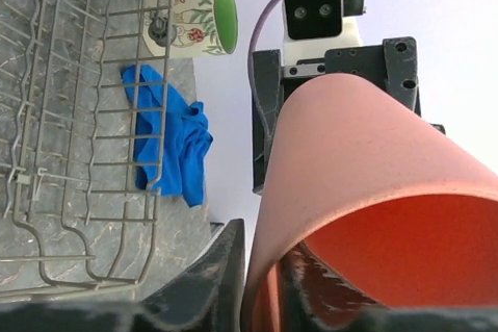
Moving the floral mug over to the grey dish rack near x=37, y=10 requires a horizontal shift in the frame to the left.
versus the grey dish rack near x=37, y=10, the floral mug in camera depth: farther
